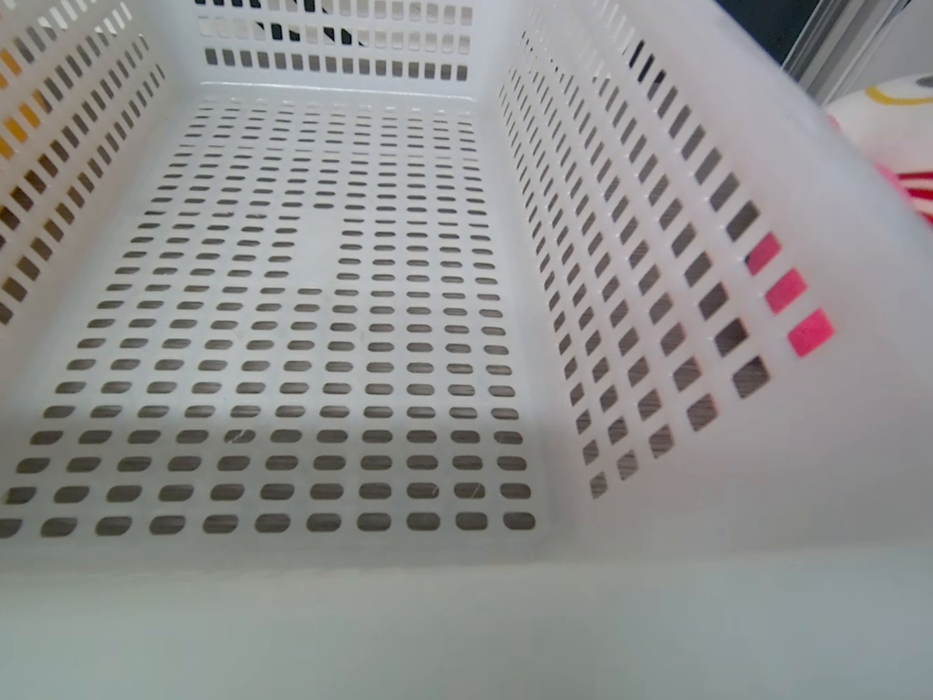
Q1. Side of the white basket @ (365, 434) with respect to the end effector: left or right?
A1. From what I can see, left.

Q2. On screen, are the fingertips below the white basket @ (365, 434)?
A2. Yes.

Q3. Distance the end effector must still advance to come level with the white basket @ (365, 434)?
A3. Estimated 7.6 centimetres.

